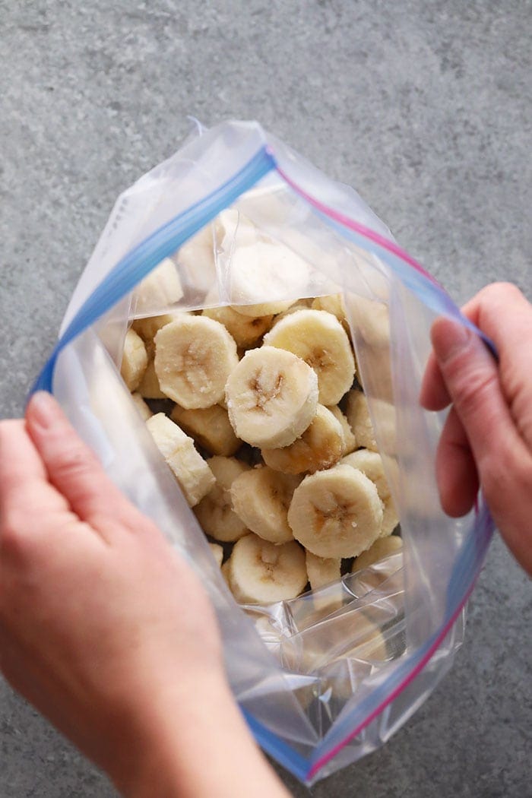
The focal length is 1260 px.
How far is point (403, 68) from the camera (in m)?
0.49
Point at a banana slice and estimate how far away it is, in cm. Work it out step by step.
Pixel: (271, 397)
Edges: (271, 346), (271, 447)
Size in pixels = 447 - 346 = 101 px
Physical size: about 3.4 cm
Depth = focal length * physical size / size in pixels = 1260 * 3.4 / 101 = 42.4 cm
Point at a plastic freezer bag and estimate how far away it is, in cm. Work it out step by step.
Pixel: (390, 313)
Edges: (198, 131), (381, 744)
Size in pixels = sqrt((381 - 198)^2 + (744 - 131)^2) = 640 px
Physical size: about 19.5 cm
Depth = focal length * physical size / size in pixels = 1260 * 19.5 / 640 = 38.4 cm
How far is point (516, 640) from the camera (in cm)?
46.7
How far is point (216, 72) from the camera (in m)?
0.48
